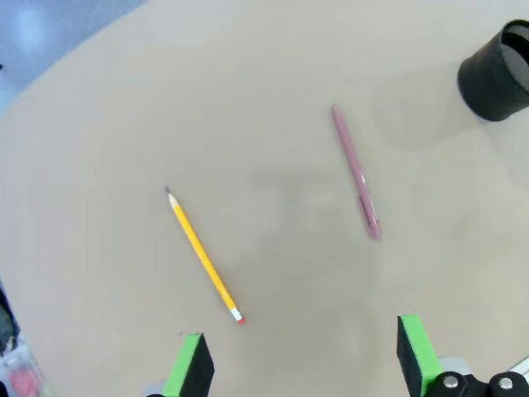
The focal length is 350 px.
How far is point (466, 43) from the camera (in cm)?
32.9
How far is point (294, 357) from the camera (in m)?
0.353
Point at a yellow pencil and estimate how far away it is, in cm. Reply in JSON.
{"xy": [179, 213], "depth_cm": 33.9}
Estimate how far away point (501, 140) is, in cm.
33.7
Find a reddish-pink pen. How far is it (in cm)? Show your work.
Position in the image: (342, 130)
Endpoints: (336, 106), (377, 238)
Apparent size = sqrt((377 - 336)^2 + (238 - 106)^2) = 138 px
Real size ≈ 14.1 cm
Distance = focal length * real size / apparent size = 350 * 14.1 / 138 = 35.8 cm
